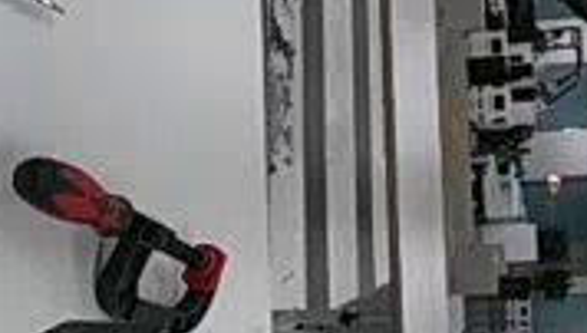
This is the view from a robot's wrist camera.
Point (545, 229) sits 39.5 ft from the camera.
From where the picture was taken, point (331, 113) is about 11.7 ft away.
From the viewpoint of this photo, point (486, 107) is 30.4 ft away.
